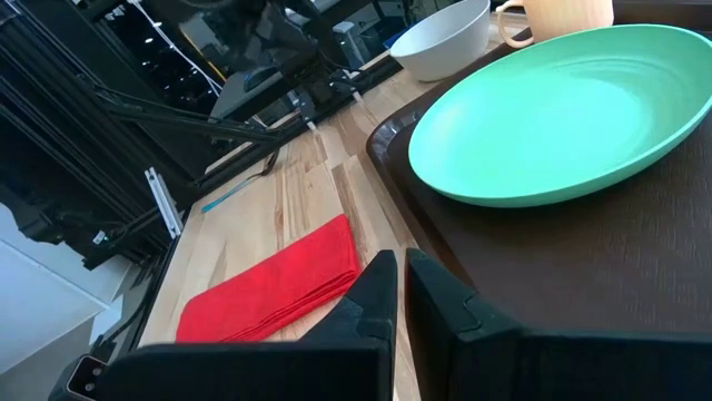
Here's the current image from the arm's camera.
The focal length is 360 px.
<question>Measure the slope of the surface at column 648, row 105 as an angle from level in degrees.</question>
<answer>23</answer>
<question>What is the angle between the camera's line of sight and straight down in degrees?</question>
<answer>59</answer>
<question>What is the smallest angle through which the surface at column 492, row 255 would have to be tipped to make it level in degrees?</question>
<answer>1</answer>
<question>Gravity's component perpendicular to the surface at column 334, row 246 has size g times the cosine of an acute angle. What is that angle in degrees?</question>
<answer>3</answer>
